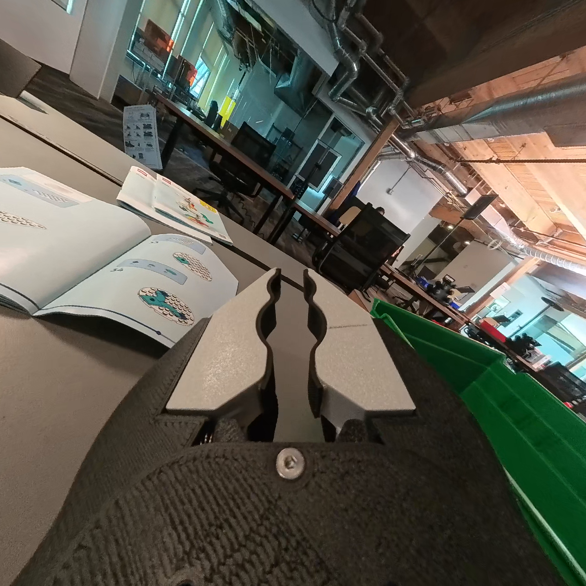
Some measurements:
Input: depth from camera for the spot at pixel x=575, y=438
Roughly is fine. Use a full sentence.
Output: The depth of the spot at pixel x=575, y=438 is 24 cm.
Input: Could you estimate how far the spot at pixel x=15, y=334 is from the camera? Roughly is fine. Use a full sentence.
Output: From where the picture was taken, the spot at pixel x=15, y=334 is about 13 cm away.
Input: Depth estimate for the spot at pixel x=214, y=153, please. Roughly is fine. Use a full sentence.
Output: From the lens, the spot at pixel x=214, y=153 is about 261 cm away.
Input: Work out how far the spot at pixel x=384, y=346 is from the spot at pixel x=536, y=127. Roughly is fine. Use a full sentence.
Output: Measured in 3D, the distance from the spot at pixel x=384, y=346 to the spot at pixel x=536, y=127 is 378 cm.
Input: Is the spot at pixel x=536, y=127 nearer to the point the photo was taken from than the spot at pixel x=73, y=84? Return a boolean.
Output: True
Input: What depth does the camera see the spot at pixel x=384, y=346 at? Roughly is fine. Use a full sentence.
Output: In camera coordinates, the spot at pixel x=384, y=346 has a depth of 8 cm.
Input: How far off is the spot at pixel x=526, y=33 from whoever took this picture? Roughly is fine. Use a full sentence.
Output: The spot at pixel x=526, y=33 lies at roughly 226 cm from the camera.
